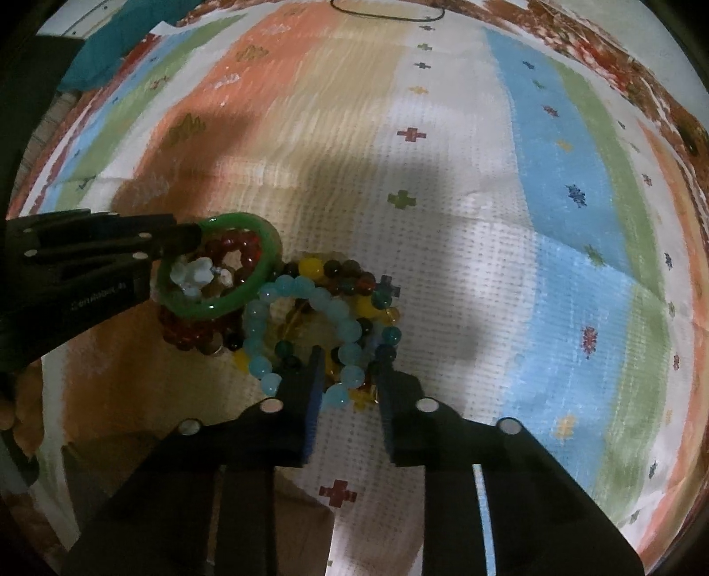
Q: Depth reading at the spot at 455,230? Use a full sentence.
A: Looking through the camera, the spot at 455,230 is about 14.4 cm away.
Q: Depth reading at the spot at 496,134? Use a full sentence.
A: Looking through the camera, the spot at 496,134 is about 16.6 cm away.
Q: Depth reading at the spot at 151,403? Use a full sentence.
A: Looking through the camera, the spot at 151,403 is about 12.5 cm away.
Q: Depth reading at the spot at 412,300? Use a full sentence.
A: Looking through the camera, the spot at 412,300 is about 13.7 cm away.
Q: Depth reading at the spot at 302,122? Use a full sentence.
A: Looking through the camera, the spot at 302,122 is about 17.0 cm away.
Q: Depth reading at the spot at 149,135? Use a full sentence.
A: Looking through the camera, the spot at 149,135 is about 17.6 cm away.
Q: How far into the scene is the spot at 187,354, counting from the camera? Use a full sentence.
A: The distance between the camera and the spot at 187,354 comes out to 13.5 cm.
